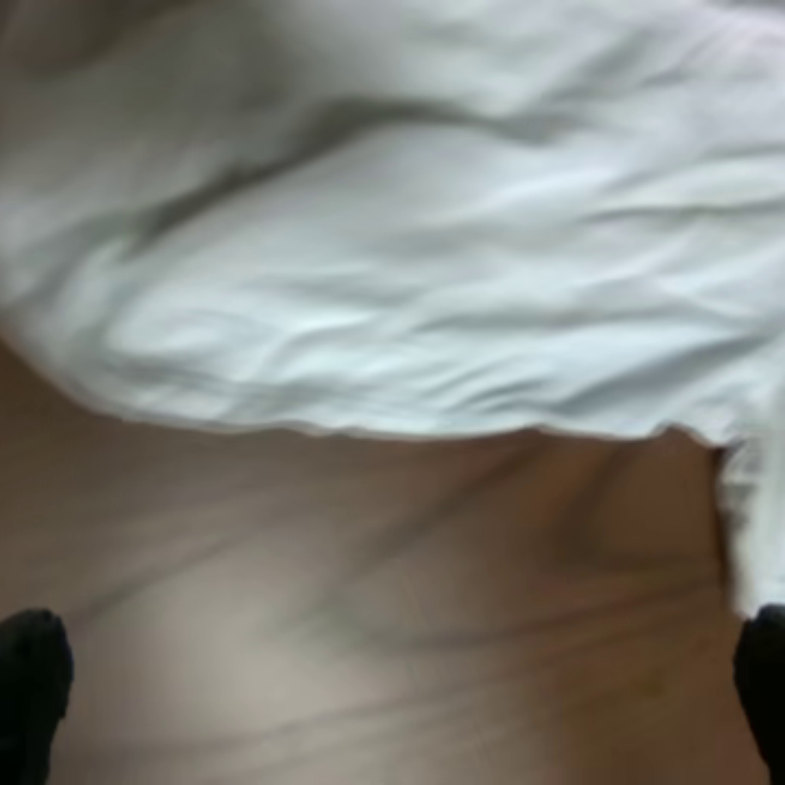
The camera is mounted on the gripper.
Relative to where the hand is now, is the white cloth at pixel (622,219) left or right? right
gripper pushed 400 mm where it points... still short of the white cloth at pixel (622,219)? no
